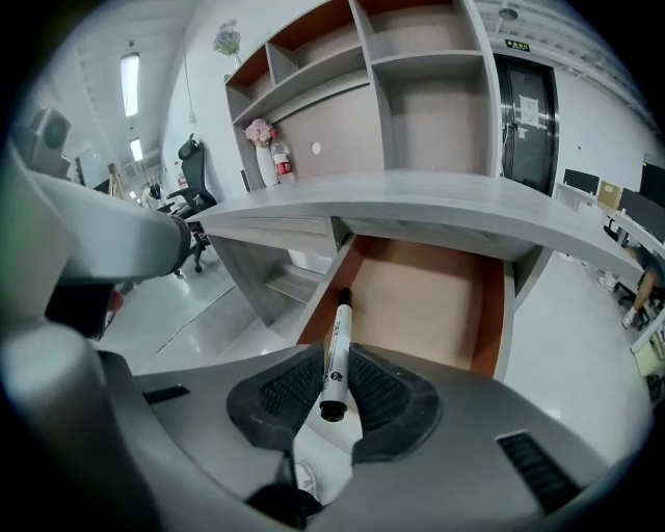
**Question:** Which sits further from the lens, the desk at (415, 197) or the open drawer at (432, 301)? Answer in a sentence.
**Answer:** Of the open drawer at (432, 301) and the desk at (415, 197), the more distant from the viewpoint is the open drawer.

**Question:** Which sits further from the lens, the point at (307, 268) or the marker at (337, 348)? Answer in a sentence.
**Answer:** Of the marker at (337, 348) and the point at (307, 268), the more distant from the viewpoint is the point at (307, 268).

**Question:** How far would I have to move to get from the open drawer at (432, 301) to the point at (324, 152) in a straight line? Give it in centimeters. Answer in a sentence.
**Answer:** The estimated distance from the point at (324, 152) to the open drawer at (432, 301) is 62cm.

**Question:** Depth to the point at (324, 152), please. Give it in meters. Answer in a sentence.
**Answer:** The point at (324, 152) has a depth from the camera of 0.52m.

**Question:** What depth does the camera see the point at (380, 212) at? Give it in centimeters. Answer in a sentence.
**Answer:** Seen from the camera, the point at (380, 212) lies at a depth of 9cm.

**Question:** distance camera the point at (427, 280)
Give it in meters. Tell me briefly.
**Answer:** The depth of the point at (427, 280) is 0.19m.

